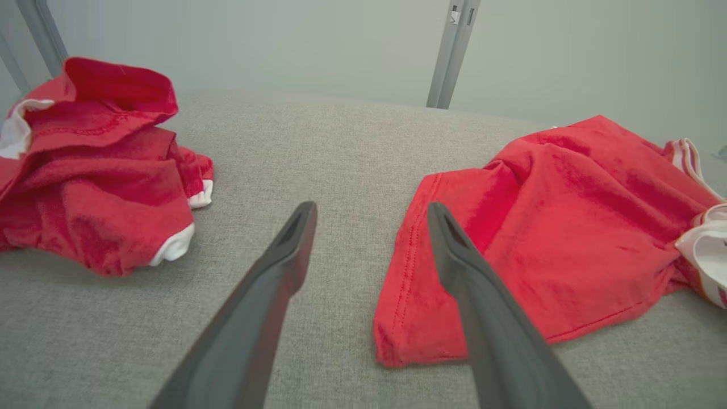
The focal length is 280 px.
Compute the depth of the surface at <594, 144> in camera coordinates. 245 millimetres from the camera.
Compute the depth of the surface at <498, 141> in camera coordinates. 340 millimetres from the camera.
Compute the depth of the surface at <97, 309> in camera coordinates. 156 millimetres from the camera.
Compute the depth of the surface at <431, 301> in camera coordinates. 164 millimetres from the camera.
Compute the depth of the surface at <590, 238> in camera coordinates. 204 millimetres from the camera.
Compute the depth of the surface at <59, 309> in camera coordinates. 153 millimetres from the camera.
